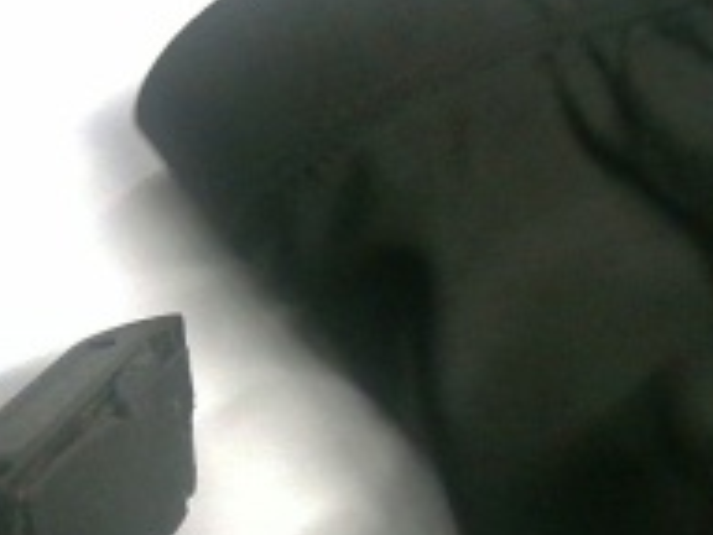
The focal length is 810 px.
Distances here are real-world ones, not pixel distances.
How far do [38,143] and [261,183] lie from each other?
41 mm

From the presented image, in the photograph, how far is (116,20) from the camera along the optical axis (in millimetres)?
143

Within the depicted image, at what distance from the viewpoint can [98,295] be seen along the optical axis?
119 mm

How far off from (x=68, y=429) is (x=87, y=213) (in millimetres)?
60

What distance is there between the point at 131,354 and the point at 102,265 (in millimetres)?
42

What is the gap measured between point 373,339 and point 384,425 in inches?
0.45

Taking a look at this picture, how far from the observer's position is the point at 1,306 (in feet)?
0.375

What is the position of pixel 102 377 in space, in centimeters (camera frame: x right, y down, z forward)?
(-2.4, 1.1, 7.8)

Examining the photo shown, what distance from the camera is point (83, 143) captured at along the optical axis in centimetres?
12.8

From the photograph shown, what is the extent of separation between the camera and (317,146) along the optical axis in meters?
0.113

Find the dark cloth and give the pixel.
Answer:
(603, 321)

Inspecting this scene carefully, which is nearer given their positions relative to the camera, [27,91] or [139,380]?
[139,380]

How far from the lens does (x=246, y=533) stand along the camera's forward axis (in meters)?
0.107

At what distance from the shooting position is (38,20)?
0.454 ft

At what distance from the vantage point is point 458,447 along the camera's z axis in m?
0.101

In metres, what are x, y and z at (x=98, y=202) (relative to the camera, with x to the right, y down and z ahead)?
(-0.038, -0.009, 0.126)
